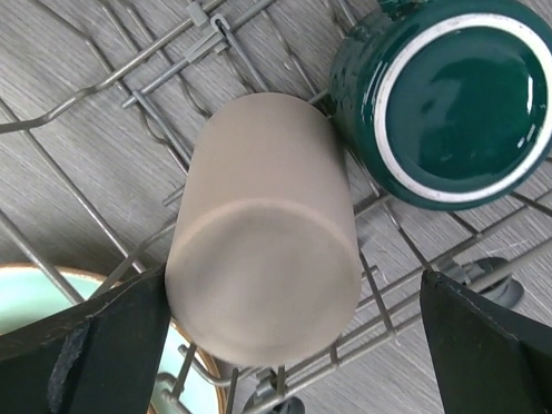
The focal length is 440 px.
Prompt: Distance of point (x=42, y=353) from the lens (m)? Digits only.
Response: 0.078

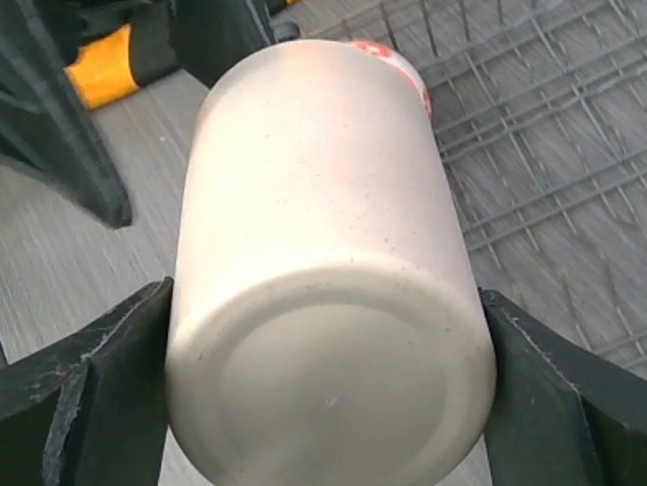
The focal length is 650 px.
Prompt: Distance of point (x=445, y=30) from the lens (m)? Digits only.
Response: 0.539

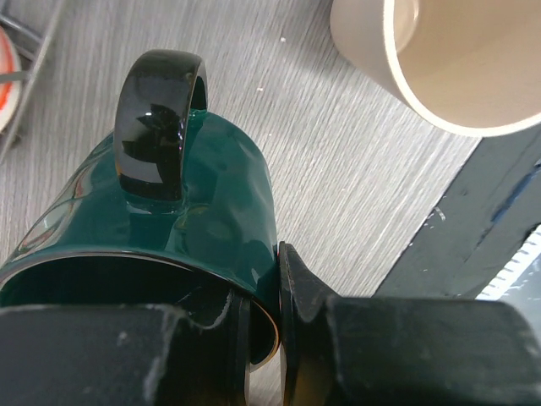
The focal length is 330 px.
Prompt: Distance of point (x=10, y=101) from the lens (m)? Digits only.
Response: 0.181

